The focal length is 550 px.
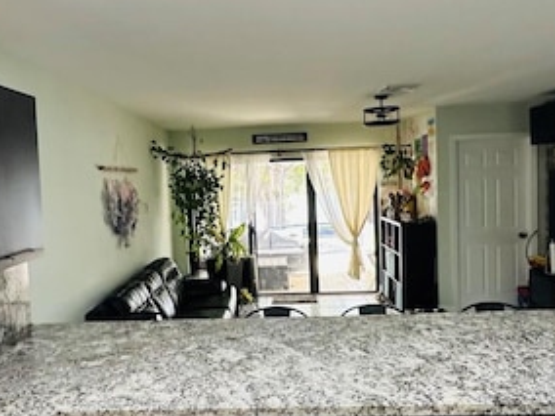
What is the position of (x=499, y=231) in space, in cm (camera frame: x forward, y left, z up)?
(643, -247, -27)

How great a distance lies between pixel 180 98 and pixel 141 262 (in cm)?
197

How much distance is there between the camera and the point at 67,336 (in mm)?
2764

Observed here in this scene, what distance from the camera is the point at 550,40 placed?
3333mm

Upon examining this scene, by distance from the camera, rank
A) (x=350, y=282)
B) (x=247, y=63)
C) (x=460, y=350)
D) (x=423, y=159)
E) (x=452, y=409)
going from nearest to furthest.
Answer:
1. (x=452, y=409)
2. (x=460, y=350)
3. (x=247, y=63)
4. (x=423, y=159)
5. (x=350, y=282)

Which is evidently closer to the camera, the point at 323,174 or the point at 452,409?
the point at 452,409

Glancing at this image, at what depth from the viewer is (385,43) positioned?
3.23 m

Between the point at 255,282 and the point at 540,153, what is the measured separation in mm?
3846

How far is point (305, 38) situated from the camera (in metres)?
3.01

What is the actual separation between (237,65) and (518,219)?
4.21 meters

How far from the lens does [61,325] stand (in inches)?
117

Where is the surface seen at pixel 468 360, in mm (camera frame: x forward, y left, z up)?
(2223, -738, -599)

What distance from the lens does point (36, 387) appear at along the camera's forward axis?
2.04 meters

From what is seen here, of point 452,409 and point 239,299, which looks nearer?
point 452,409

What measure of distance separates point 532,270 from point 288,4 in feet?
15.3

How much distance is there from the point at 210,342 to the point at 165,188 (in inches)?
204

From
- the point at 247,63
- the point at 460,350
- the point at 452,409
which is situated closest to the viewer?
the point at 452,409

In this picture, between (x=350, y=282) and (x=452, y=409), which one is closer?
(x=452, y=409)

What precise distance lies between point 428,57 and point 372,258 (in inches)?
192

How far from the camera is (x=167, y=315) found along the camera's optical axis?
16.3 feet

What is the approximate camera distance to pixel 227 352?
2397 mm

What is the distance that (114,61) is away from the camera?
10.9 ft

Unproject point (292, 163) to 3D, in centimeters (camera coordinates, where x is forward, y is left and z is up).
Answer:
(801, -18, 65)
